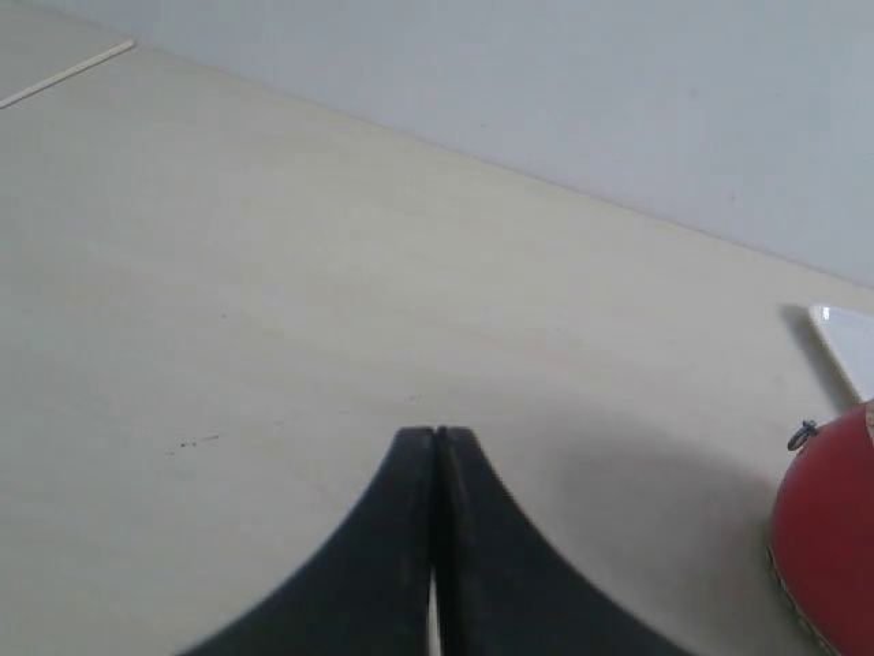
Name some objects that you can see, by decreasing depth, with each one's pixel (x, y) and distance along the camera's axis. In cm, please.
white tray: [847, 335]; 56.4 cm
red round object: [822, 537]; 31.7 cm

